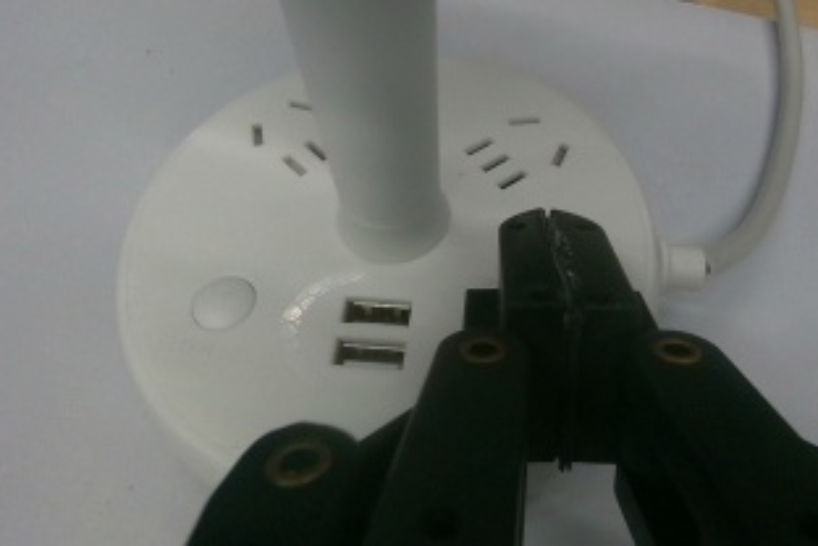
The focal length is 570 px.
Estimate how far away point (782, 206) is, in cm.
17.2
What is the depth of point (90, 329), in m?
0.139
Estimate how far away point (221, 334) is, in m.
0.109
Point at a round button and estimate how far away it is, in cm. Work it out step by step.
Pixel: (226, 297)
Endpoints: (196, 317), (252, 289)
Span in pixels = √((252 - 196)² + (317 - 289)²) = 63 px
Physical span ≈ 1.2 cm
Distance = focal length × physical span / span in pixels = 570 × 1.2 / 63 = 10.9 cm
